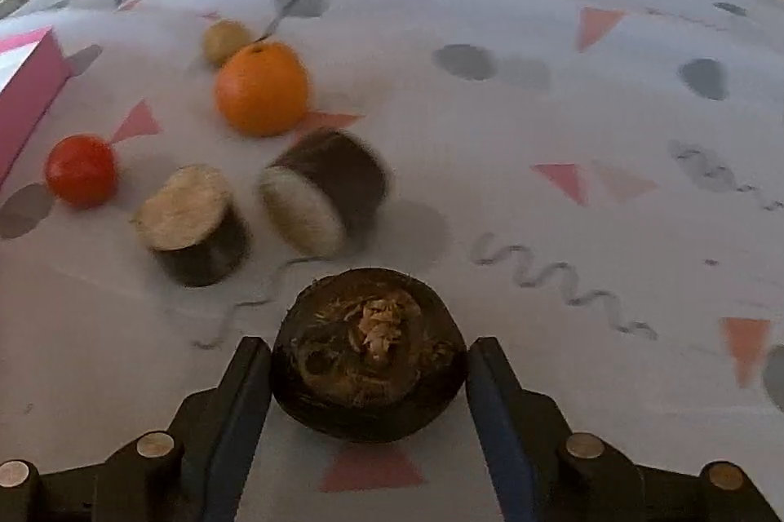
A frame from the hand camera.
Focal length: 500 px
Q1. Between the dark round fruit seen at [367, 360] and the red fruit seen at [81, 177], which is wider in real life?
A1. the dark round fruit

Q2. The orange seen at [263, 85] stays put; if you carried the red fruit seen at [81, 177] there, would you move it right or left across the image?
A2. right

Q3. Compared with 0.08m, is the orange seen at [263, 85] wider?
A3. no

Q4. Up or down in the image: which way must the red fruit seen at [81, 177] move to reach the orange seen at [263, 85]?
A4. up

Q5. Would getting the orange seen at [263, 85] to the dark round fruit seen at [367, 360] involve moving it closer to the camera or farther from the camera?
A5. closer

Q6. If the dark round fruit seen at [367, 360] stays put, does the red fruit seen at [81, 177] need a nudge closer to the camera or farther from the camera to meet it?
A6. closer

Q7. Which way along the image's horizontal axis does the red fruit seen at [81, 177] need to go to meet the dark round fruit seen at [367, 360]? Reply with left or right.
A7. right

